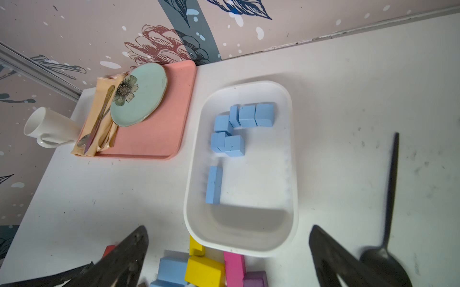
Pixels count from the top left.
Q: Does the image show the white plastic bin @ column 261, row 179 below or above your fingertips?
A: Above.
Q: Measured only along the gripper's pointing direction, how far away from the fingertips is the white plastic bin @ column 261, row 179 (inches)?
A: 6.5in.
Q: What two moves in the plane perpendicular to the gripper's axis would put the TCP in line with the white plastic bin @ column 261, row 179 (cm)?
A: 5.7cm right, 9.5cm down.
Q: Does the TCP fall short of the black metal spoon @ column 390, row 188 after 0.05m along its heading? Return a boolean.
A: True
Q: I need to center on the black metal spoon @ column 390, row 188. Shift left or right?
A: Right.
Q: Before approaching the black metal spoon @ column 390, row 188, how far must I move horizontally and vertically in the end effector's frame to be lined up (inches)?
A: 8.7in right, 2.6in down.
